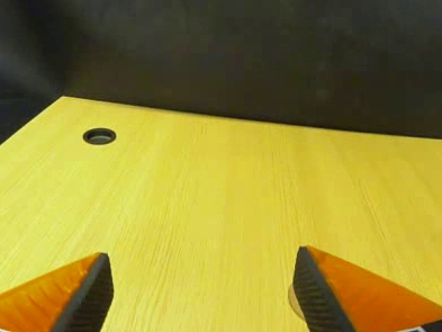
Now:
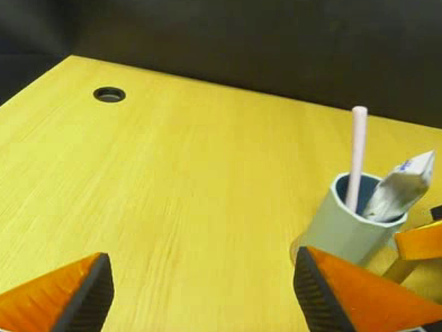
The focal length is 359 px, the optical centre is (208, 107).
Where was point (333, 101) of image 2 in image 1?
[336, 124]
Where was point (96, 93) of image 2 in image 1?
[86, 136]
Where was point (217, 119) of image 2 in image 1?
[213, 153]
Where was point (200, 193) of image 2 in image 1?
[194, 235]
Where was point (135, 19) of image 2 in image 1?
[121, 54]
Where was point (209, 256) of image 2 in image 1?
[203, 304]
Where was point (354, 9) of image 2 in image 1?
[348, 24]
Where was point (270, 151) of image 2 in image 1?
[270, 183]
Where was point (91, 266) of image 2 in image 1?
on the gripper
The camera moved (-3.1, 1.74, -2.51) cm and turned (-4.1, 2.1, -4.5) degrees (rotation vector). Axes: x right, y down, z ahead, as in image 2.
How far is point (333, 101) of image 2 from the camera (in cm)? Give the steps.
In image 1: (336, 124)
Lens distortion: too large to triangulate
Depth by eye ≈ 68.2 cm
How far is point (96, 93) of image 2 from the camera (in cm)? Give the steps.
In image 1: (86, 136)
Lens distortion: too large to triangulate
Depth by eye ≈ 56.7 cm
